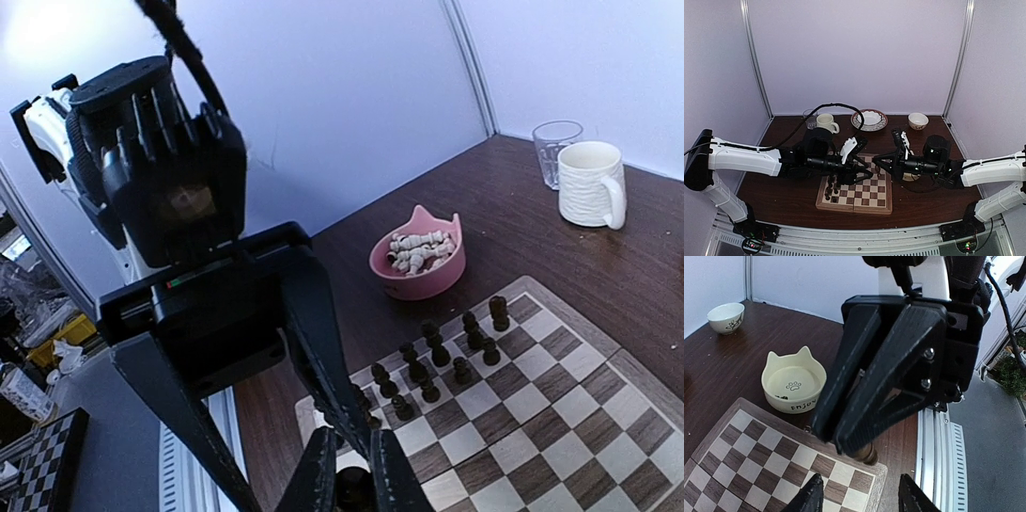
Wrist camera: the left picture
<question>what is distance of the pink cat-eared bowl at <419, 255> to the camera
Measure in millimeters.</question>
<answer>466 millimeters</answer>
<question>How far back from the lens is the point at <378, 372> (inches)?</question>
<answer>11.9 inches</answer>
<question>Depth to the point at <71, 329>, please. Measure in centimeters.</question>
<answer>70.6 centimeters</answer>
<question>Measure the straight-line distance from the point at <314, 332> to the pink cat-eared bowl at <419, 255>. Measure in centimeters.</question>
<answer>35.2 centimeters</answer>
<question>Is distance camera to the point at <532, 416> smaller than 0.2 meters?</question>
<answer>No</answer>
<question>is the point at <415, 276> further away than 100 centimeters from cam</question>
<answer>No</answer>
